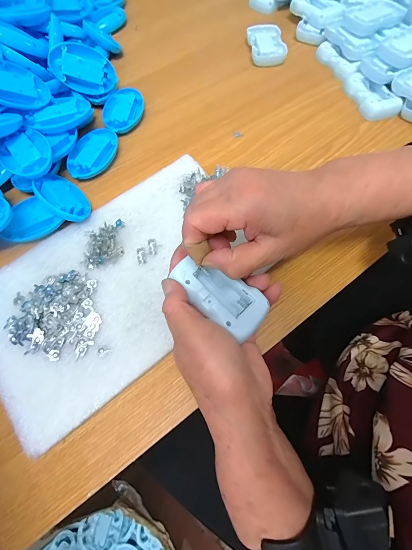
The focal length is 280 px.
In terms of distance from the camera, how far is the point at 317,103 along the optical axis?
429 millimetres

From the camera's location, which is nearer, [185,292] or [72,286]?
[185,292]

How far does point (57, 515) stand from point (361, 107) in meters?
0.583

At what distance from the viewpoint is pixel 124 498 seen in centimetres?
50.2

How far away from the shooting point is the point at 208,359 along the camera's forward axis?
0.189 meters

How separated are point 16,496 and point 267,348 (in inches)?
9.67

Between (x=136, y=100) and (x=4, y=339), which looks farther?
(x=136, y=100)

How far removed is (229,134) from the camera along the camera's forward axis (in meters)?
0.405

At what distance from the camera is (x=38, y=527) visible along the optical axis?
0.225 metres

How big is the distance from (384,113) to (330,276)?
10.73 inches

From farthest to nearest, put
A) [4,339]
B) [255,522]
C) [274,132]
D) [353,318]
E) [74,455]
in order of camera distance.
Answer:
[353,318] > [274,132] > [4,339] > [74,455] > [255,522]

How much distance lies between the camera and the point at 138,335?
276 mm

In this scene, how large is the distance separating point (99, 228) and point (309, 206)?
0.741 feet

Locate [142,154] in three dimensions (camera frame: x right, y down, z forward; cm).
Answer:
(-8.8, -16.6, 39.2)

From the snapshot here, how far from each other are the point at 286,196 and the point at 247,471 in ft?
0.609

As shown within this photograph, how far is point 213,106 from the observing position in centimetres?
43.5

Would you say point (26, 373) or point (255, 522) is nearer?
point (255, 522)

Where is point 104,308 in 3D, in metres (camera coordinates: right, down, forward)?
(-0.103, 0.034, 0.286)

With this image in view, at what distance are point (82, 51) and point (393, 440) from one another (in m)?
0.559

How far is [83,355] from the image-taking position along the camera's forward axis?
267 mm

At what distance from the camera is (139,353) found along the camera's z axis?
270 millimetres

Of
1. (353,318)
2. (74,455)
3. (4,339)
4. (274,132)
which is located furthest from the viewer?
(353,318)

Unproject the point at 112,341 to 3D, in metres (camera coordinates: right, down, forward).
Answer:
(-0.090, 0.064, 0.273)
